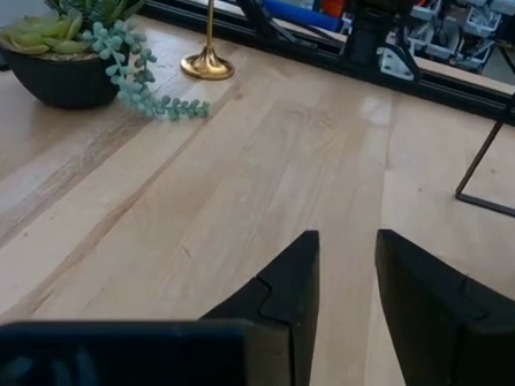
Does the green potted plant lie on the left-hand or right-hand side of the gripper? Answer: Left
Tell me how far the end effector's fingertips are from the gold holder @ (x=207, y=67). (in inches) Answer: 16 inches
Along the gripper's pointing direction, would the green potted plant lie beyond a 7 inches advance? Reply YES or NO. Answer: YES
